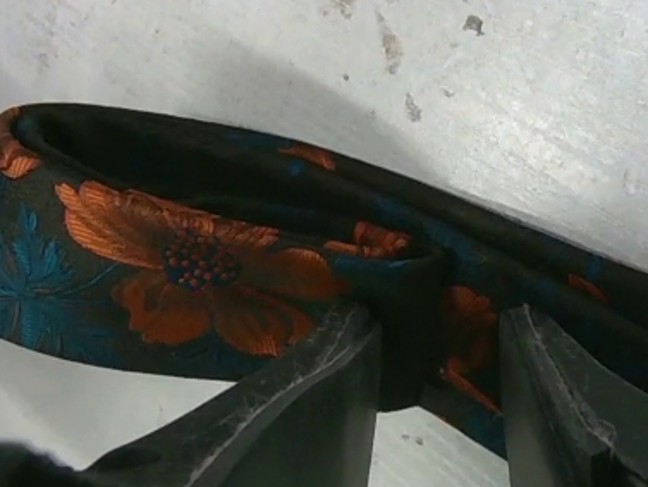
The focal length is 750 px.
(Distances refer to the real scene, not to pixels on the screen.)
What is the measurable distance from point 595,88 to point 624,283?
1.45 inches

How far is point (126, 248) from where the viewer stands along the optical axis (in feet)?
0.489

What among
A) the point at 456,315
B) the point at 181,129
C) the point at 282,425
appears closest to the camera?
the point at 282,425

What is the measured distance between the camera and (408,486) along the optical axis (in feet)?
0.600

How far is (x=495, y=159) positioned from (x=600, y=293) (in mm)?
34

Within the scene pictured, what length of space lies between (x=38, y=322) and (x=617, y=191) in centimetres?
11.5

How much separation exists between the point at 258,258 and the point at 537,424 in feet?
0.219

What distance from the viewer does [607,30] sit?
0.418ft

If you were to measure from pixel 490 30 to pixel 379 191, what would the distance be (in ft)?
0.139

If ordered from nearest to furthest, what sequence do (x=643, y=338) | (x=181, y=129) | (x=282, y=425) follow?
(x=282, y=425), (x=643, y=338), (x=181, y=129)

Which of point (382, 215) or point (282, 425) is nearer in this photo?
point (282, 425)

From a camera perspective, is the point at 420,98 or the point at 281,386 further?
the point at 420,98

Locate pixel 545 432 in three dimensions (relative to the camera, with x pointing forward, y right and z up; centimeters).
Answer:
(8.9, 2.7, -2.3)

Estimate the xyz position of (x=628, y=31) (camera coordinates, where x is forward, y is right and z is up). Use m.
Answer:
(0.125, 0.054, 0.038)

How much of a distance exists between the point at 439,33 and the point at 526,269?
5.1 centimetres

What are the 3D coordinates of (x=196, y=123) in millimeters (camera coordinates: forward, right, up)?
(184, -29, 29)

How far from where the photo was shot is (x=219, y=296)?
149mm

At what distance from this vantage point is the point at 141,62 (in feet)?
0.684

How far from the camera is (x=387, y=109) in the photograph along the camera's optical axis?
162 mm

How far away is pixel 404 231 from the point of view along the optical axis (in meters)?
0.158

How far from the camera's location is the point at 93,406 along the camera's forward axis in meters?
0.262

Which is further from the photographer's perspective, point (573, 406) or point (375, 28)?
point (375, 28)

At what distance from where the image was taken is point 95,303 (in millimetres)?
153
